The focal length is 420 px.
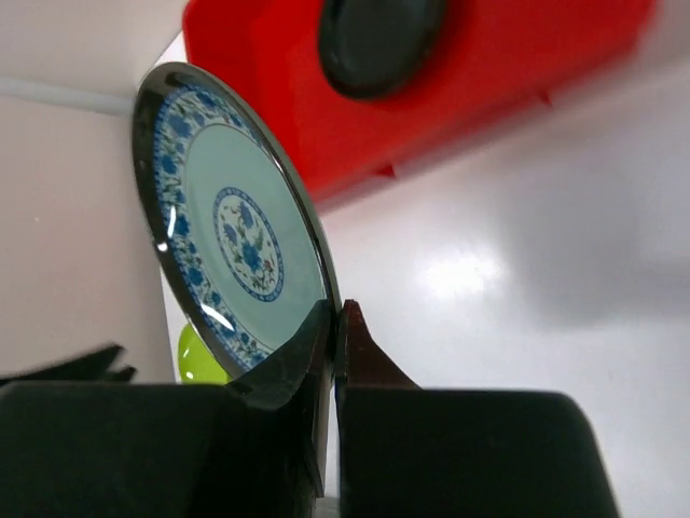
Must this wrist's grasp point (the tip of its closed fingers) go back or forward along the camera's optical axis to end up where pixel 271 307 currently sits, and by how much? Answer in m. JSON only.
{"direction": "forward", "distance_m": 0.041}

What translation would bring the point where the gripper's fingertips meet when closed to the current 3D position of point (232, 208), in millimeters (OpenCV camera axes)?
(-48, -40, 39)

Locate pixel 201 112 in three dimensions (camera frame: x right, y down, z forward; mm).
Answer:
(-63, -59, 174)

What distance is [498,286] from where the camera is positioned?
1.109ft

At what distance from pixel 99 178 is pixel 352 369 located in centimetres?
86.6

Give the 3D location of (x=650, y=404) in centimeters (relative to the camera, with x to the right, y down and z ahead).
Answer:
(19.3, 9.7, 27.2)

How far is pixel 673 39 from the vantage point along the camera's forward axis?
0.837 feet

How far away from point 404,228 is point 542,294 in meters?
0.135

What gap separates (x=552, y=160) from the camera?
1.002 feet

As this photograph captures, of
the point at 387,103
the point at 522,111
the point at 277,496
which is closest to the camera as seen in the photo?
the point at 277,496

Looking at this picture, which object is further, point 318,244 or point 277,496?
point 318,244

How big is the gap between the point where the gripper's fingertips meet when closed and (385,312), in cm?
27.2

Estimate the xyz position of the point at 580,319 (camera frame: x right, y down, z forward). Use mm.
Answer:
(160, 45, 298)

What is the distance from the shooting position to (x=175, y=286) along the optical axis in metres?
0.236

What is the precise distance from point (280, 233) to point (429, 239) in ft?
0.765

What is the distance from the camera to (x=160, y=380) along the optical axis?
2.588ft

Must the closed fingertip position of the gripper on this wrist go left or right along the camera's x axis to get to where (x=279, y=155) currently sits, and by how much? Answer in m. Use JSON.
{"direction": "left", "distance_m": 0.018}

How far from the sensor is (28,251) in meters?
0.688

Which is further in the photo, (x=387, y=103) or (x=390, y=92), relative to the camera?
(x=387, y=103)

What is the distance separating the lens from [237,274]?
0.667 ft

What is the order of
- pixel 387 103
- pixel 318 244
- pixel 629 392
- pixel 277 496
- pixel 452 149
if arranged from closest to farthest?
pixel 277 496 < pixel 318 244 < pixel 629 392 < pixel 452 149 < pixel 387 103

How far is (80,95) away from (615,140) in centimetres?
88.5

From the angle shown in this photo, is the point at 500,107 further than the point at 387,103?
No

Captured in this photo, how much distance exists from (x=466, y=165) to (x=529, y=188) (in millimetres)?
57

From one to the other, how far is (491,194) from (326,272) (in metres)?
0.237

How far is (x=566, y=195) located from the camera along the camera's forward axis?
0.986 ft

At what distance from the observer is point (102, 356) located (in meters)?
0.365
